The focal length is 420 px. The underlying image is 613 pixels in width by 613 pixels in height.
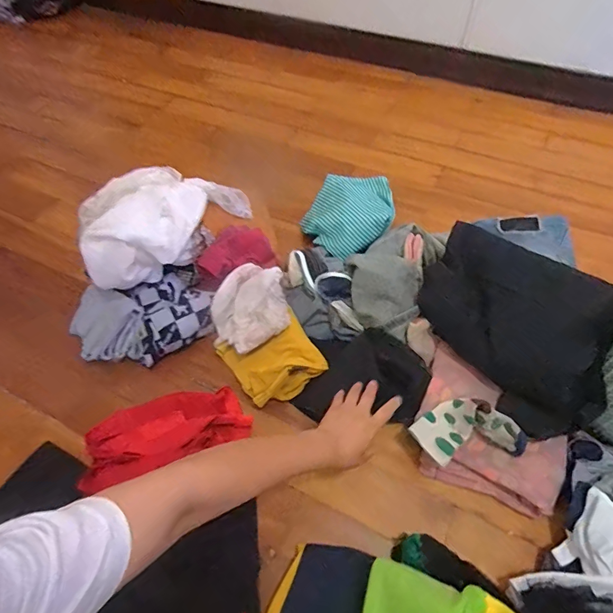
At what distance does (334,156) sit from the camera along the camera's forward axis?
1.175 metres

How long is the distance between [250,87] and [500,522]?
56.24 inches

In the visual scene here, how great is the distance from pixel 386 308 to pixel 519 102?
3.103ft

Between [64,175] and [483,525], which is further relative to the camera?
[64,175]

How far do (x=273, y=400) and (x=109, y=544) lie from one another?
47.5 centimetres

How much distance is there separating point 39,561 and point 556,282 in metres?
0.717

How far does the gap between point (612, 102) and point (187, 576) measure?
156.1 centimetres

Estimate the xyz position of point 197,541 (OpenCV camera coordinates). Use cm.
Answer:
(-16.0, 34.6, 61.4)

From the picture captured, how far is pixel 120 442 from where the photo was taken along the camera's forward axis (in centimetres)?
71.3

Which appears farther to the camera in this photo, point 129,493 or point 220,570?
point 220,570

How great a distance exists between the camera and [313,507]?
672 millimetres

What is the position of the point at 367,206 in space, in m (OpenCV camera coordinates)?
(0.130, -0.212, 0.885)

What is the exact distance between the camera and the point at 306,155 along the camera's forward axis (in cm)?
118.7

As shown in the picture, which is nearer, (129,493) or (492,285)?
(129,493)

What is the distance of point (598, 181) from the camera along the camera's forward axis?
3.480 feet

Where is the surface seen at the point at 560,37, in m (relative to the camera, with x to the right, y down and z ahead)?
(0.704, -0.747, 1.156)

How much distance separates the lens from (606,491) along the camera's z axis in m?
0.572

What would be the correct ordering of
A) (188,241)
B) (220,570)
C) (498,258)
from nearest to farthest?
(220,570) → (498,258) → (188,241)

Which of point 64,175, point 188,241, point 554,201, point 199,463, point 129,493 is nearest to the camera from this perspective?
point 129,493

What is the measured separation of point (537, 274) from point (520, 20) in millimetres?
930

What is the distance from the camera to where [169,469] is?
37.4cm

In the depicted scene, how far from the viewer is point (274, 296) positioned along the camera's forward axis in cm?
75.0

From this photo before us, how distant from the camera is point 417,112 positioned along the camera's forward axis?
1.333 meters
